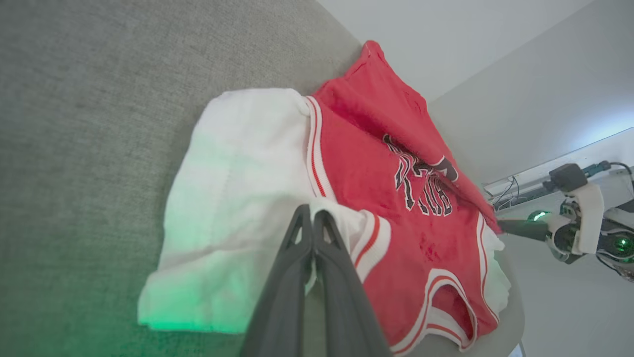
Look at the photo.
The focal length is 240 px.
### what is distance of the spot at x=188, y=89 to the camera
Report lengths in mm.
Roughly 123 millimetres.

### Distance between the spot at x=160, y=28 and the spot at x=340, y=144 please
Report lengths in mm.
Roughly 124 millimetres.

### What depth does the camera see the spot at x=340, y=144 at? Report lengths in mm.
Roughly 172 millimetres.

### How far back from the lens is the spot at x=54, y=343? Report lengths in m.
Roughly 0.069 metres.

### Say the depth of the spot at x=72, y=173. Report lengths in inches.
Roughly 3.3 inches.

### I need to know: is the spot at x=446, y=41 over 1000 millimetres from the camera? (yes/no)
No.

